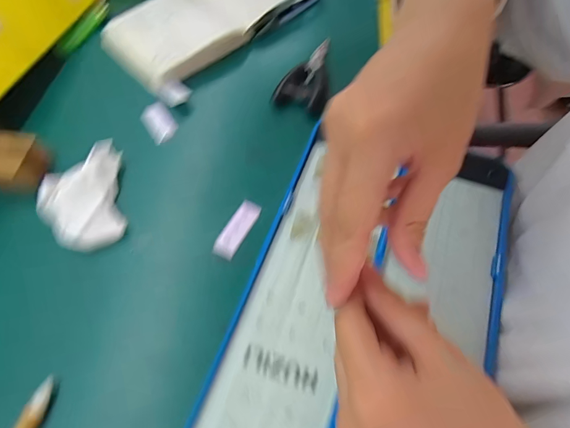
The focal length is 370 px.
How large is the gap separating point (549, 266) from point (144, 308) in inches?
17.45

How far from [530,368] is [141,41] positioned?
468mm

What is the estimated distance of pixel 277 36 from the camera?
447 millimetres

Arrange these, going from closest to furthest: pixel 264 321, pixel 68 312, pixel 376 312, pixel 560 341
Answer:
pixel 376 312 < pixel 560 341 < pixel 264 321 < pixel 68 312

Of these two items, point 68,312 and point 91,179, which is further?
point 68,312

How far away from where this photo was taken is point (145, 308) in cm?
48.8

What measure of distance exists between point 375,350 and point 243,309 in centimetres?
13.0

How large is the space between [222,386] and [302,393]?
0.055m

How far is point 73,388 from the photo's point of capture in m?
0.413

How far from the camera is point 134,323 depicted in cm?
48.1

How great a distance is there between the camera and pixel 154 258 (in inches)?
19.61

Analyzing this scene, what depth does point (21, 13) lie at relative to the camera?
392mm

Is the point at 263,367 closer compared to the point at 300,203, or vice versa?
the point at 263,367

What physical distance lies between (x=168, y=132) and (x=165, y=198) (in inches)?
5.31

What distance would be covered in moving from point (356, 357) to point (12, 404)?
393 millimetres

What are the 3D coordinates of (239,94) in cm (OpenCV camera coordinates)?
(-5.6, -14.7, 45.6)

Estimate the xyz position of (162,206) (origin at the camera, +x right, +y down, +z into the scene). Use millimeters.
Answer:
(-163, -10, 493)

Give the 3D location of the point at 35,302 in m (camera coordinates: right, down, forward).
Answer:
(-0.277, 0.098, 0.411)

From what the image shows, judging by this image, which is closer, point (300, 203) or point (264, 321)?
point (264, 321)

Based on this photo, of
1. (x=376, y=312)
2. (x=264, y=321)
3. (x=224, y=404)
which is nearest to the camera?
(x=376, y=312)

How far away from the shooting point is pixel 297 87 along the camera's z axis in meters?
0.384

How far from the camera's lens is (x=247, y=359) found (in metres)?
0.260

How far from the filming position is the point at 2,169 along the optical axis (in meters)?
0.325
